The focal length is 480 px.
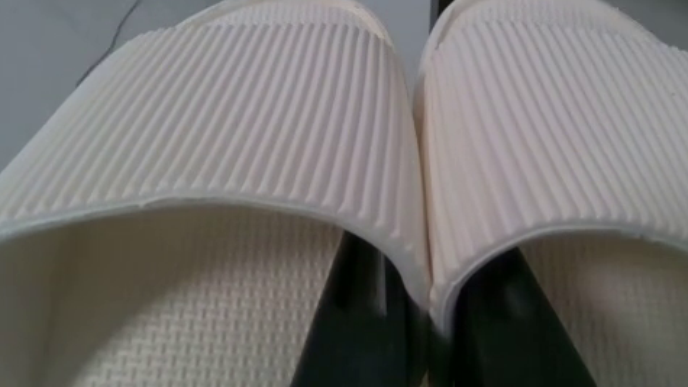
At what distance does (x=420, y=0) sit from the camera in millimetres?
374

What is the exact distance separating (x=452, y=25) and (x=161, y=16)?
4.421 feet

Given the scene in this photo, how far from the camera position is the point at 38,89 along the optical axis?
1310 mm

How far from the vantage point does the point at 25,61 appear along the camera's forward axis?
53.22 inches

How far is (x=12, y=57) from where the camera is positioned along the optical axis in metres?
1.364

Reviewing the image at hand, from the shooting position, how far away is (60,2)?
4.613 ft

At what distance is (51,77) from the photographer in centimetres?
131.4

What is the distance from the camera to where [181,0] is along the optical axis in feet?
4.376

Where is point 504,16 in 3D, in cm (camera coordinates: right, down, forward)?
(5.5, -6.0, 15.8)

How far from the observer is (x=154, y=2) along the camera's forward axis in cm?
134.9

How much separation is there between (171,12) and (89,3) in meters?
0.257

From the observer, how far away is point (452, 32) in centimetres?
15.2

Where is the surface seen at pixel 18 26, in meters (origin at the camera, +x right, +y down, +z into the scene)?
(-0.898, -0.462, 1.399)

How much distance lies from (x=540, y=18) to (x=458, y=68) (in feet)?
0.180

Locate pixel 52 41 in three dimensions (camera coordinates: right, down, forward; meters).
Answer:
(-0.784, -0.412, 1.359)
